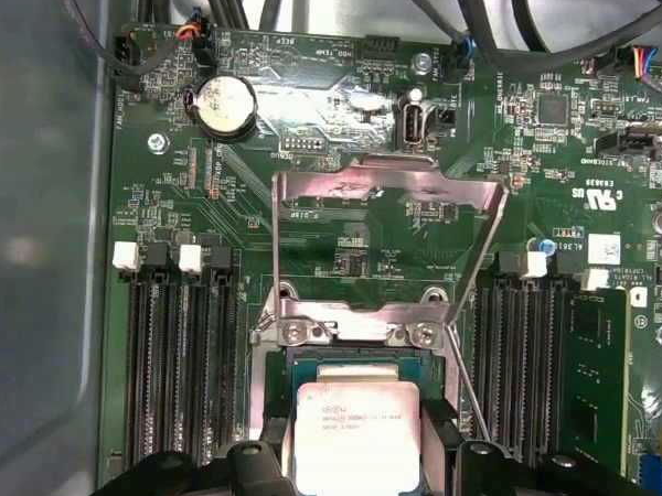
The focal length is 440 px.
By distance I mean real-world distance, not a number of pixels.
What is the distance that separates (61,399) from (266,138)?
0.358 ft

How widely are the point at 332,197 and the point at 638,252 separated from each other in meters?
0.122

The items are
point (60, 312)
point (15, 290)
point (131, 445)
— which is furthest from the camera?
point (131, 445)

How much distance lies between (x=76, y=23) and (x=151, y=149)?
0.147 feet

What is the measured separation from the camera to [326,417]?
0.490ft

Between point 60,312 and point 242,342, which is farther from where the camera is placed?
point 242,342

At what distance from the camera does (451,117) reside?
15.9 centimetres

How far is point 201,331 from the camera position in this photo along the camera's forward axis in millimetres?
155

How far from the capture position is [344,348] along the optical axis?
0.157m

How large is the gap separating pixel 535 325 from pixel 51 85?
0.582ft

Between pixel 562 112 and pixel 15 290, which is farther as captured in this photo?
pixel 562 112

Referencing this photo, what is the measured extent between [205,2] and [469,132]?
0.116 m

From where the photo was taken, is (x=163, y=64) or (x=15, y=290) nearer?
(x=15, y=290)

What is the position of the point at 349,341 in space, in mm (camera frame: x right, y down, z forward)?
(7, 33, 157)

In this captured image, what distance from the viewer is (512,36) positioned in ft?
0.589

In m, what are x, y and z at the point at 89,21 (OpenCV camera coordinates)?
(-0.080, -0.075, 0.143)

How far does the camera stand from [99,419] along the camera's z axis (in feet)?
0.506

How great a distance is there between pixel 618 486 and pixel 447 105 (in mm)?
129

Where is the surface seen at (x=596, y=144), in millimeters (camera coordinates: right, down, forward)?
(104, -40, 168)

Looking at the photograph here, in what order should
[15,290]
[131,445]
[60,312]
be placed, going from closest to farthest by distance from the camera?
[15,290] → [60,312] → [131,445]

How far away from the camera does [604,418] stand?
0.140m

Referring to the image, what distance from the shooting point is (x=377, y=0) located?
17.8 cm

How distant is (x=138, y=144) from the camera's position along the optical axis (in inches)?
6.18
